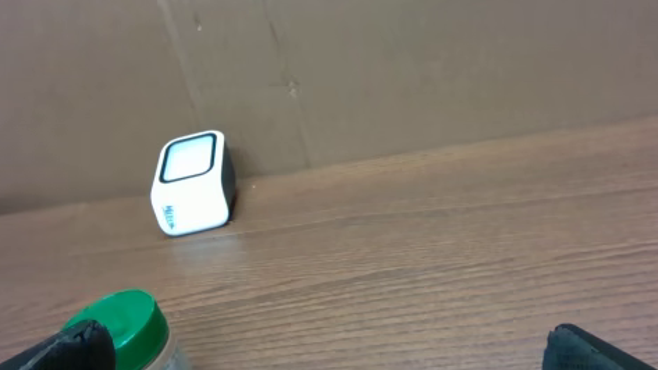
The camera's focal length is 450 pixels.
[request] How far must the jaws travel forward to reach the level of the green cap, in inches?
[reply] 6.2
[request] Where does the green cap sit, left or right, with respect to the gripper?
[reply] left
